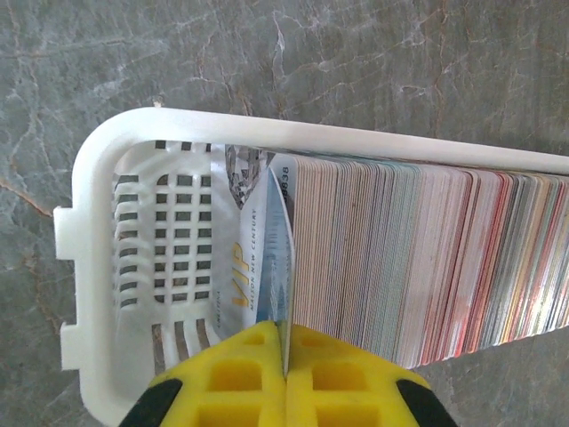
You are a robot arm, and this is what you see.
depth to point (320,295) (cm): 11.2
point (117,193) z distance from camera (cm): 12.8
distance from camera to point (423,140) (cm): 13.3
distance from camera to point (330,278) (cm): 11.2
